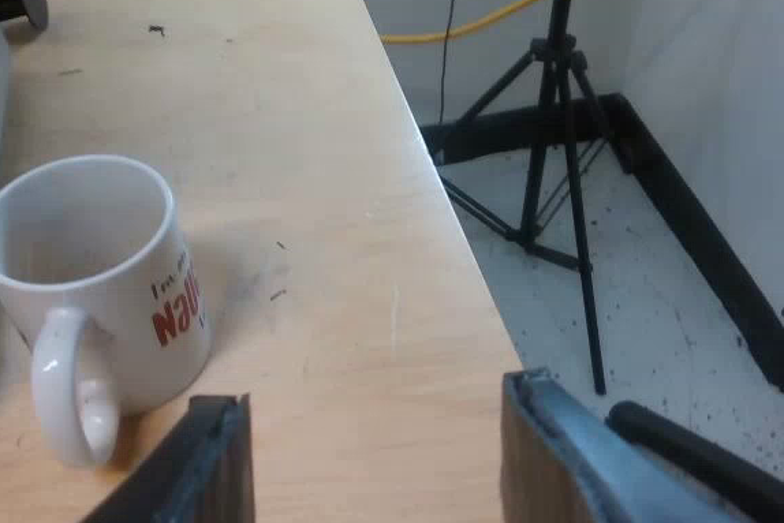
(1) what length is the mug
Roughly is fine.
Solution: Physically, the mug is about 121 millimetres in length.
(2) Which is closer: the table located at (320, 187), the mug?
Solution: When the table and the mug are compared by distance to the camera, the closer is the mug.
